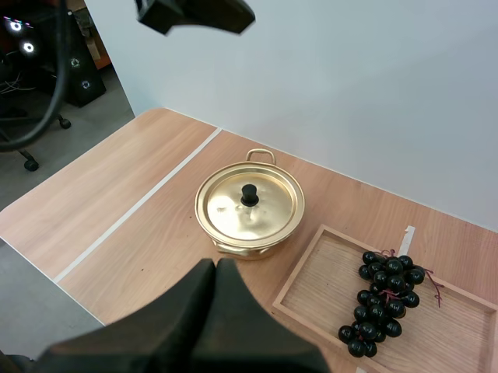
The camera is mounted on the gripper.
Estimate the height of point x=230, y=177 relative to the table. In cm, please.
approximately 7.0 cm
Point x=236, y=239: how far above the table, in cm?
approximately 7.5 cm
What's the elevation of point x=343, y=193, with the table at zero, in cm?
approximately 0.0 cm
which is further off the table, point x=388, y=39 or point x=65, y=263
point x=388, y=39
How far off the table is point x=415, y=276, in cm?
approximately 5.2 cm
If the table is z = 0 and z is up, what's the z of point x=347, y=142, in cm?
approximately 7.9 cm
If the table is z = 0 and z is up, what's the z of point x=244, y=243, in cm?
approximately 7.7 cm
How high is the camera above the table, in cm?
approximately 43.4 cm
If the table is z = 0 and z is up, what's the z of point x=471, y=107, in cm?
approximately 20.1 cm
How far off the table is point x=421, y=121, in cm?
approximately 16.1 cm
